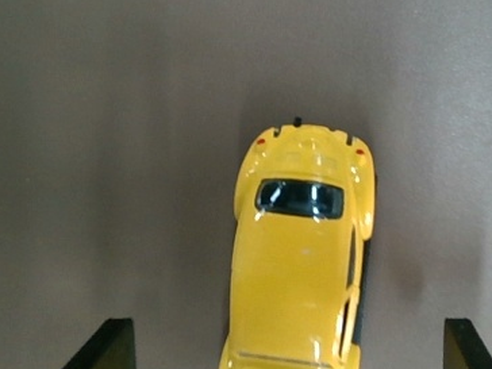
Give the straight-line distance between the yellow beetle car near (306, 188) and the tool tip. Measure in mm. 46 millimetres
